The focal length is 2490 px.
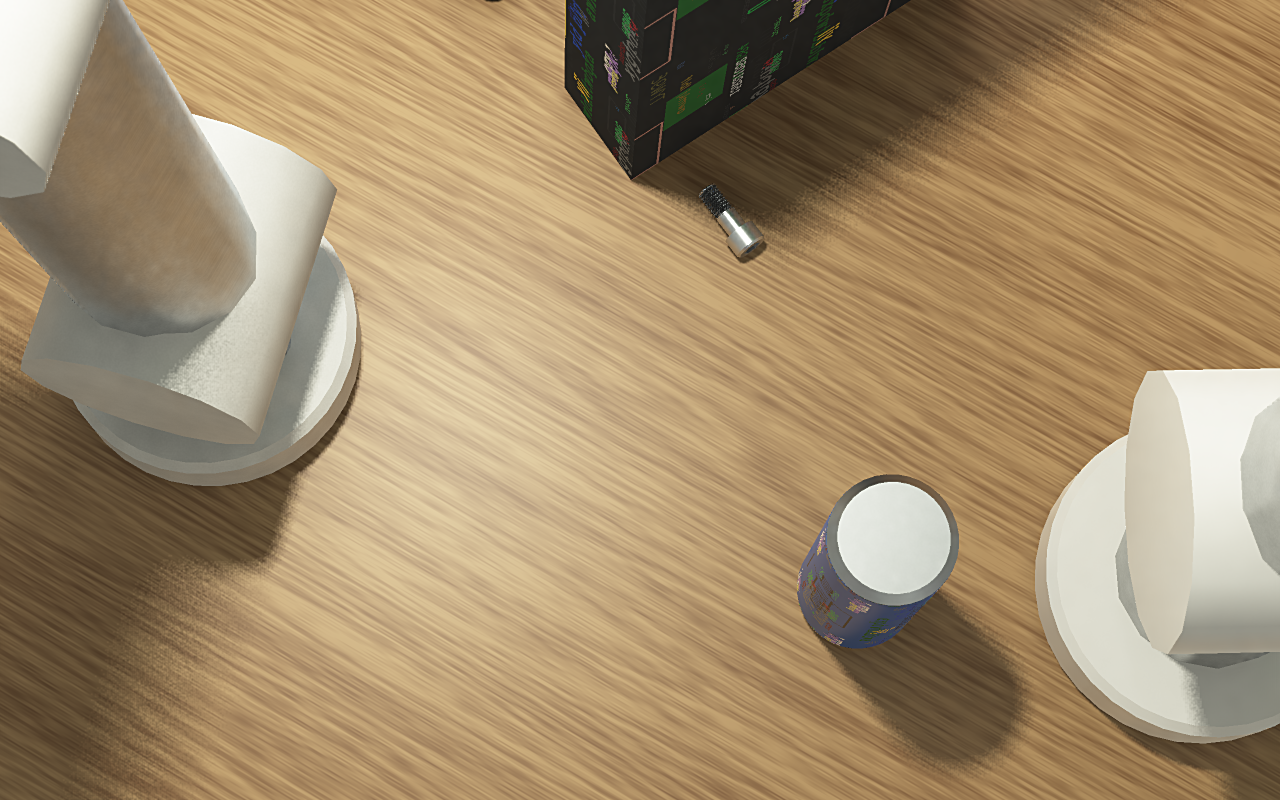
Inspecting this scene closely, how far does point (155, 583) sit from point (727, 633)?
0.255m

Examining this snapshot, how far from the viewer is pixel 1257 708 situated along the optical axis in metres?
1.074

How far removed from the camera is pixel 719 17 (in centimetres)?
102.2

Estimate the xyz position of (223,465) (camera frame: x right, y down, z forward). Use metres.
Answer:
(-0.182, 0.029, 1.086)

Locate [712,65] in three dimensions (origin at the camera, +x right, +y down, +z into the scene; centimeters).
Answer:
(3.1, -14.4, 107.5)

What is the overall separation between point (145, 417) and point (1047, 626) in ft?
1.320

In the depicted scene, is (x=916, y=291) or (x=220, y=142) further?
(x=916, y=291)

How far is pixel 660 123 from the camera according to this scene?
1.104 meters

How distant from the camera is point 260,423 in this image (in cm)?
101.3

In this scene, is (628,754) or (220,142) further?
(628,754)

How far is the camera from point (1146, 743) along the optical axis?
3.623ft

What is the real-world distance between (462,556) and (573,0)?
25.2cm

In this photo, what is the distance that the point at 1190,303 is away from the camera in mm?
1152

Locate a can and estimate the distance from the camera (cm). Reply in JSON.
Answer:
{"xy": [877, 560], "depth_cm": 98.3}

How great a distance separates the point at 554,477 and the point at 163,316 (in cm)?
23.3

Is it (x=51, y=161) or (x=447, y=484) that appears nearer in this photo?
(x=51, y=161)

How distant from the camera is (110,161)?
0.812 m

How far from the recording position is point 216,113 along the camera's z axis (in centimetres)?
115.9
